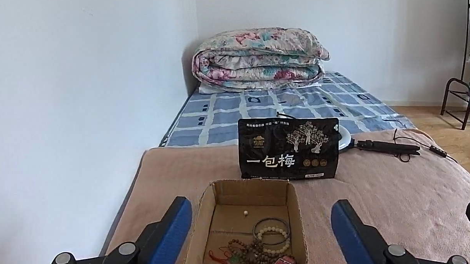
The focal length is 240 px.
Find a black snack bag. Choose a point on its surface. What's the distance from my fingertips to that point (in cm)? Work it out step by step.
Where the fingertips would meet: at (258, 201), depth ≈ 13.1 cm
Black snack bag: at (276, 148), depth ≈ 54.8 cm
Forward = object depth - fingertip depth = 54.8 - 13.1 = 41.7 cm
Right of the fingertips ≈ 4.1 cm
Down from the fingertips ≈ -1.6 cm
Total distance = sqrt(forward^2 + right^2 + down^2) = sqrt(41.7^2 + 4.1^2 + (-1.6)^2) = 41.9 cm
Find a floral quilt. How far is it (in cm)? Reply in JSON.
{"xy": [254, 59], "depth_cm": 120.9}
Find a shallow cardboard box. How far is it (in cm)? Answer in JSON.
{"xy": [220, 220], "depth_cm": 45.1}
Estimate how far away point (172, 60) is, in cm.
97.1
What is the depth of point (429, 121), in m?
1.626
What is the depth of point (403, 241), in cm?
36.9
